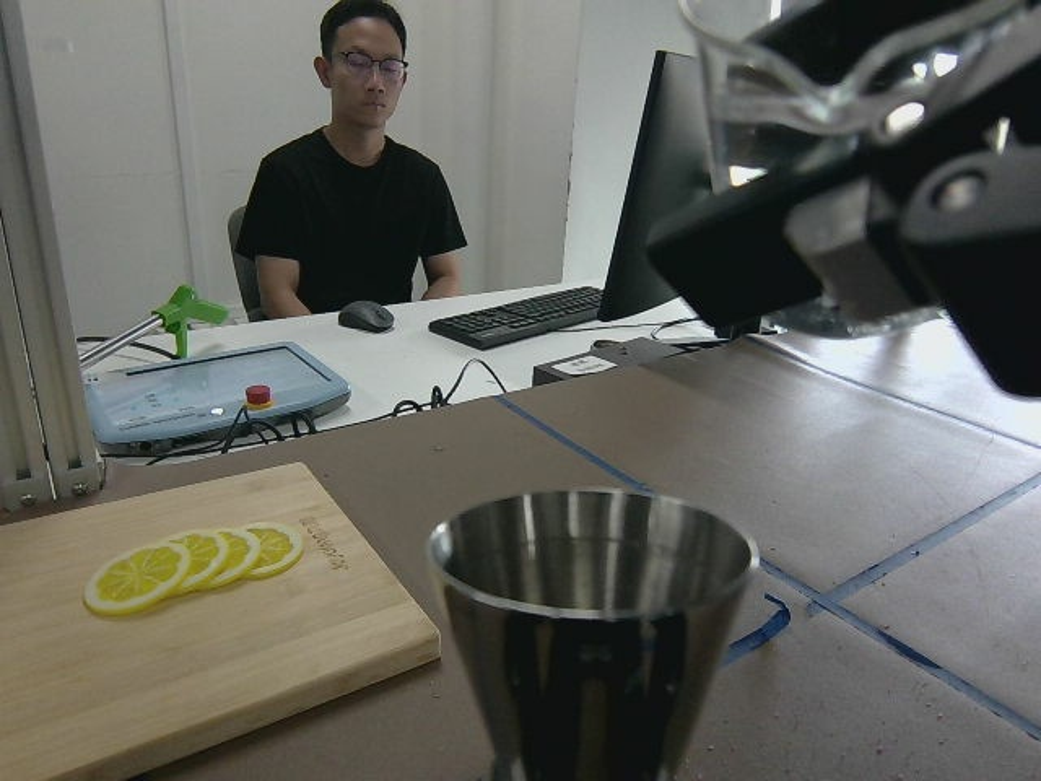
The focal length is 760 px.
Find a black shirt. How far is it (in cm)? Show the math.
Pixel: (355, 223)
Opposite edges: (271, 155), (414, 270)
Size in pixels = √((414 - 271)² + (270 - 155)²) = 184 px
Real size ≈ 40.1 cm
Depth = focal length · real size / size in pixels = 760 · 40.1 / 184 = 165.6 cm
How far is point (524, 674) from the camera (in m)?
0.224
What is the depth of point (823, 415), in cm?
79.3
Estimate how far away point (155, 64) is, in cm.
215.9
